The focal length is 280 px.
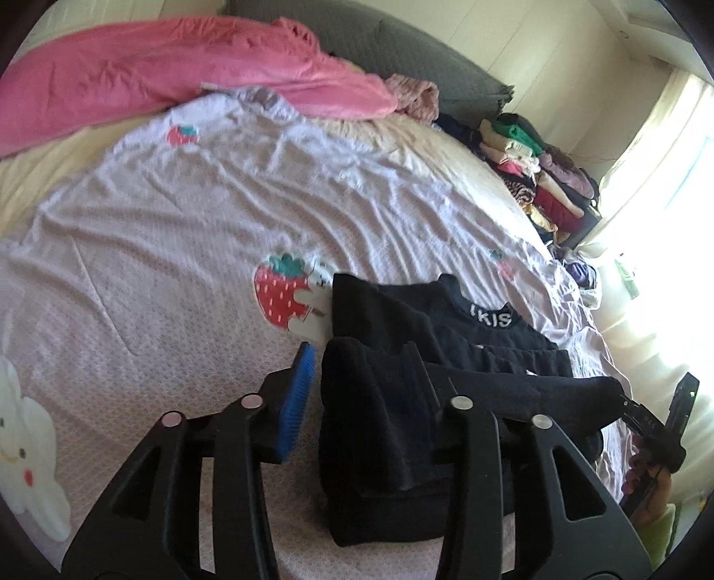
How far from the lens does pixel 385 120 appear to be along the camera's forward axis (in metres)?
0.97

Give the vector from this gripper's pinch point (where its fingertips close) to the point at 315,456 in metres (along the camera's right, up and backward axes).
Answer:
(-0.025, -0.072, -0.015)

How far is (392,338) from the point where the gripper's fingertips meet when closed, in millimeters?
76

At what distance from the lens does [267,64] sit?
47.2cm

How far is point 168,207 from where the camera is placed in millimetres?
212

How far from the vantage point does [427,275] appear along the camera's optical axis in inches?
12.73

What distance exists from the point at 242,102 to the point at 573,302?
2.968 feet

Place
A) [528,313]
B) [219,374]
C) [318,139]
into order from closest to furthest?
1. [219,374]
2. [528,313]
3. [318,139]

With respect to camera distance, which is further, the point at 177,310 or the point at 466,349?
the point at 466,349

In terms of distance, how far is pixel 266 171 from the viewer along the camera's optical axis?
0.32m

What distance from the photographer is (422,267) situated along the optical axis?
0.33 metres

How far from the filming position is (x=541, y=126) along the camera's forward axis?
1747 millimetres

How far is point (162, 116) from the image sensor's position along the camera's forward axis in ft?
0.94

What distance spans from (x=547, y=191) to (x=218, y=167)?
6.111 feet

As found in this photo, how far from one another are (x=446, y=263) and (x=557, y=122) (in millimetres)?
2614

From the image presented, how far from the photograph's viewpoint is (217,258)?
205mm

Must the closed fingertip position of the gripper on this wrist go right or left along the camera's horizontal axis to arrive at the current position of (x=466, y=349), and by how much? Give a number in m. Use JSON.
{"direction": "right", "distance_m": 0.102}

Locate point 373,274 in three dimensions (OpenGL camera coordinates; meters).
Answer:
(0.017, 0.010, -0.274)

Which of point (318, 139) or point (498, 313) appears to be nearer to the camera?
point (498, 313)

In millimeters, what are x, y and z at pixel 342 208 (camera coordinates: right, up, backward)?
(-17, 89, -314)

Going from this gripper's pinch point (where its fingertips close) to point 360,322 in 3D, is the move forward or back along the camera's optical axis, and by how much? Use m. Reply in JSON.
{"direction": "forward", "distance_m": 0.069}

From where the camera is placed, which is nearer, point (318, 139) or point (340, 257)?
point (340, 257)

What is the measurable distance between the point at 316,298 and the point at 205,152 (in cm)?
25.8

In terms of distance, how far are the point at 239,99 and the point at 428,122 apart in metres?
1.30

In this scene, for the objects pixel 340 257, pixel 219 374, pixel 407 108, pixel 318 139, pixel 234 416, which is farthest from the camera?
pixel 407 108

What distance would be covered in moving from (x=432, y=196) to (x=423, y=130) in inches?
37.34

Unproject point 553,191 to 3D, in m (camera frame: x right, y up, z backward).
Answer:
(1.292, 0.609, -1.389)
